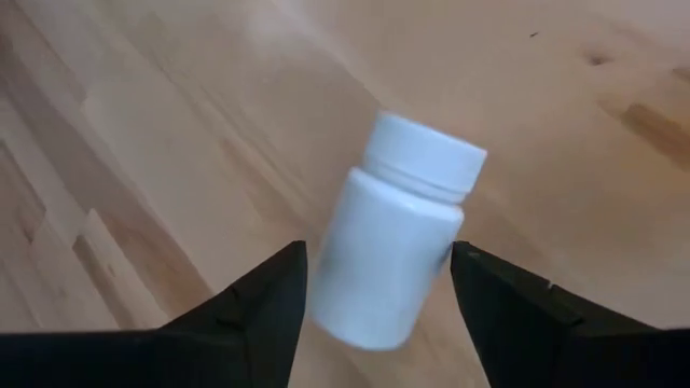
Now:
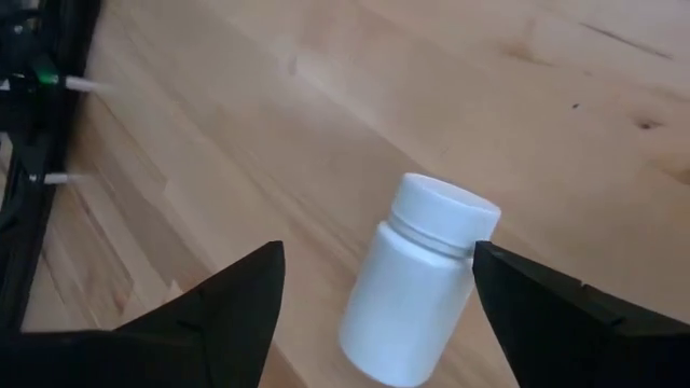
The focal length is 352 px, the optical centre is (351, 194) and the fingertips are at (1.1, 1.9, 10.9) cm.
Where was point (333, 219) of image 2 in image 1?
[269, 141]
